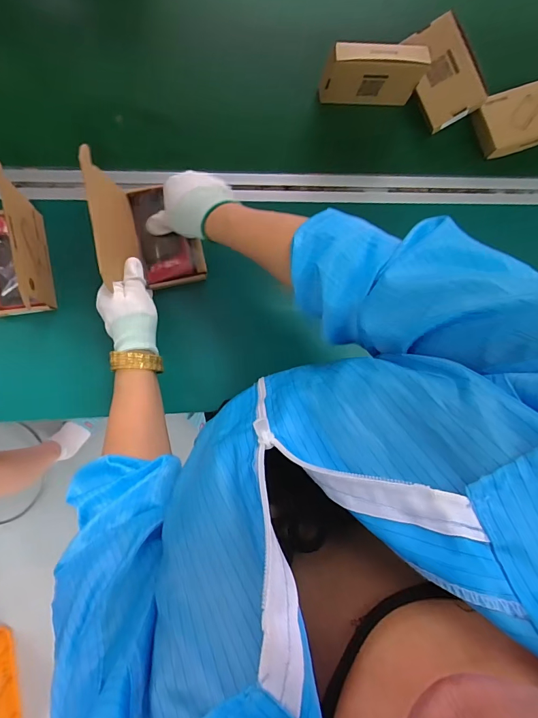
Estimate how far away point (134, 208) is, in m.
0.425
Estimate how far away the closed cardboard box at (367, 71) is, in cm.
54.2
